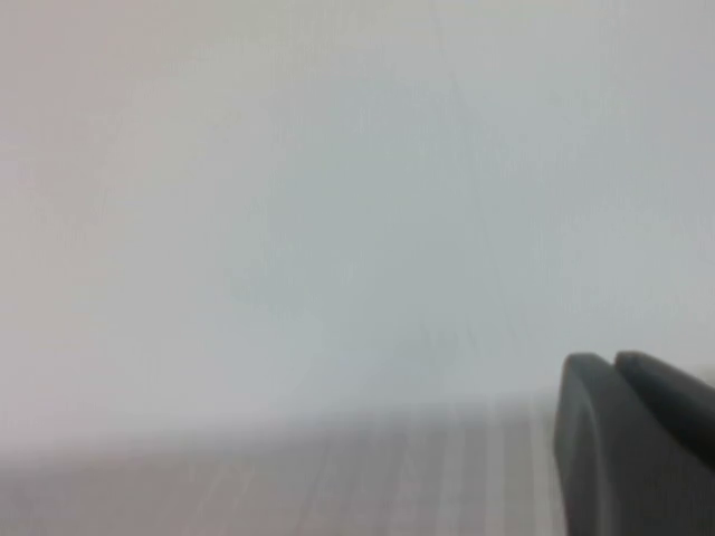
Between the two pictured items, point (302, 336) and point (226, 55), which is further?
point (302, 336)

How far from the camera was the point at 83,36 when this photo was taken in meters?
0.622

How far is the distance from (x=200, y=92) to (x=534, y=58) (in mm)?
298

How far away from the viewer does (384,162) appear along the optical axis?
629mm

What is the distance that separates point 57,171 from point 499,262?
44.8 cm

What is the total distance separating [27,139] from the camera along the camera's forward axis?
670 mm

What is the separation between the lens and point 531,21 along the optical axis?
0.564 meters

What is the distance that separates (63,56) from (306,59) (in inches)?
9.05

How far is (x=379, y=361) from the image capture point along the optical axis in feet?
2.403

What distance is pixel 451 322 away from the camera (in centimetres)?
69.6

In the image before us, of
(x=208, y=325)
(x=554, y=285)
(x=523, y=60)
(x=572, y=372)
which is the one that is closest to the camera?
(x=572, y=372)

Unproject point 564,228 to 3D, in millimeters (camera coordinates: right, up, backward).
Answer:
(202, 44, -633)

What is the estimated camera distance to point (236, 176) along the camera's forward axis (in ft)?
2.153

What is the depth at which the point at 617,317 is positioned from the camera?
667 millimetres

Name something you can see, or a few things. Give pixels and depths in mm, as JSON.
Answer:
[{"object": "pale wall", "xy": [280, 201], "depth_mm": 661}]

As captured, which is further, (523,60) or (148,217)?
(148,217)

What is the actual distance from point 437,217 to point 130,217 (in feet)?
1.021

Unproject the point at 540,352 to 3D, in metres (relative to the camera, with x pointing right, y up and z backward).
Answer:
(0.197, -0.079, -0.697)
